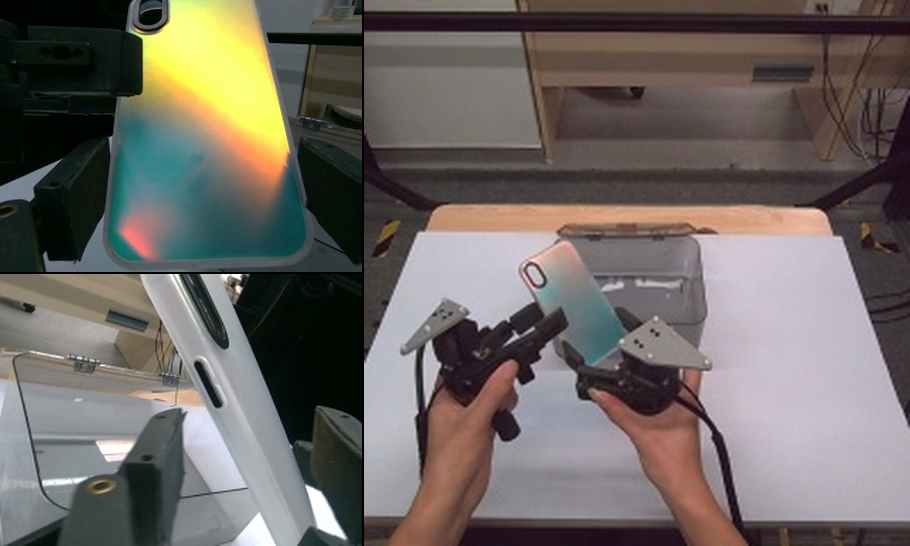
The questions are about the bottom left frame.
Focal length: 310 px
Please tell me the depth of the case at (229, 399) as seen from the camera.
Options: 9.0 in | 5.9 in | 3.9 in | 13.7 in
3.9 in
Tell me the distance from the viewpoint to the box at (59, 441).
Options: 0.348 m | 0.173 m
0.348 m
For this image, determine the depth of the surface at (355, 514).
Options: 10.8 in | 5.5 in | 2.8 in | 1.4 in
2.8 in
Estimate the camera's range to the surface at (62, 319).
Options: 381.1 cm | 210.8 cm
210.8 cm
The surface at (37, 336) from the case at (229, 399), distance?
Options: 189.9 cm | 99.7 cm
189.9 cm
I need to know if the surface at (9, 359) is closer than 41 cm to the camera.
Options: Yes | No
Yes
